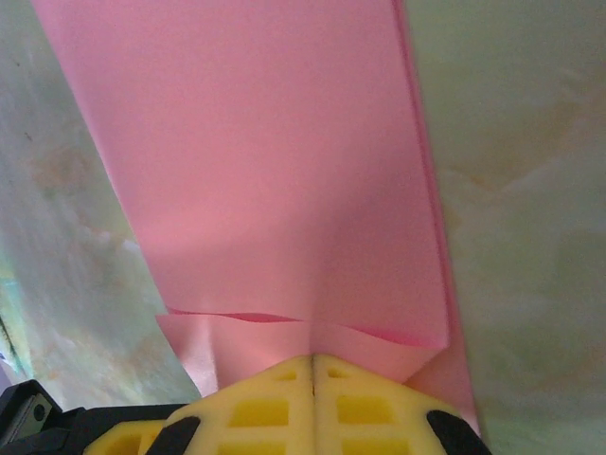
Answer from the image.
pixel (x=503, y=398) or pixel (x=190, y=171) nearer to camera pixel (x=503, y=398)
Estimate, in the real 3D scene, the distance from pixel (x=190, y=171) to pixel (x=503, y=398). (Unit: centimetres) approx. 8.5 centimeters
Pixel (x=243, y=267) vs pixel (x=118, y=321), which is nearer the lens? pixel (x=243, y=267)
How far is pixel (x=420, y=419) to pixel (x=243, y=267)? (Unit: centimetres) approx. 5.5 centimeters
